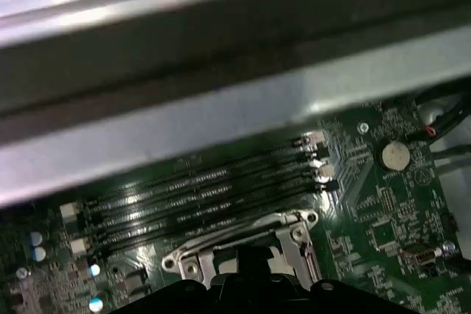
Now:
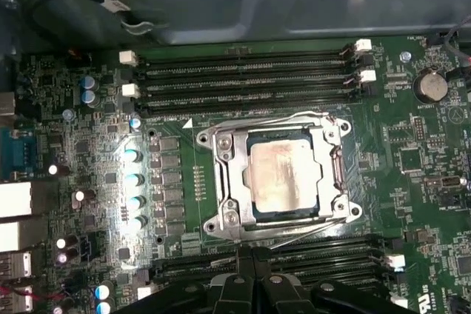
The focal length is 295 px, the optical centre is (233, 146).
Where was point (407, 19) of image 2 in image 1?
hidden
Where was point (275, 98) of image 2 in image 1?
[236, 205]
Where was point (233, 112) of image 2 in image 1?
[195, 228]
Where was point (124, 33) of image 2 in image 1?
hidden
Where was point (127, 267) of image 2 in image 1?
out of view
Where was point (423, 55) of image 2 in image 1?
[381, 120]
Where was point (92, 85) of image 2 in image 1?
[40, 241]
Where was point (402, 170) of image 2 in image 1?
[377, 247]
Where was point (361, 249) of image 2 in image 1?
out of view
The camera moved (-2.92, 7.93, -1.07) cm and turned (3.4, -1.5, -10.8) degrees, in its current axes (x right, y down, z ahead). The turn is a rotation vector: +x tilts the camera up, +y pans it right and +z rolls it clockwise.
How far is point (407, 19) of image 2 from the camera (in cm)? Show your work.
In image 1: hidden, so can't triangulate
Depth ≈ 19.1 cm
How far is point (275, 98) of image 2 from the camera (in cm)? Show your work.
In image 1: (236, 205)
Lens distortion: small
Without the rotation = (236, 205) rotated by (-3.4, 1.5, 10.8) degrees = (231, 224)
Shift in y = 224 - 98 = 126 px
Pixels from centre = 224 - 146 = 78 px
Depth = (focal length × move down - pixels from centre × move ahead) / shift = (295 × 7.93 - 78 × (-1.07)) / 126 = (2339.35 - (-83.46)) / 126 = 2422.81 / 126 = 19.2 cm
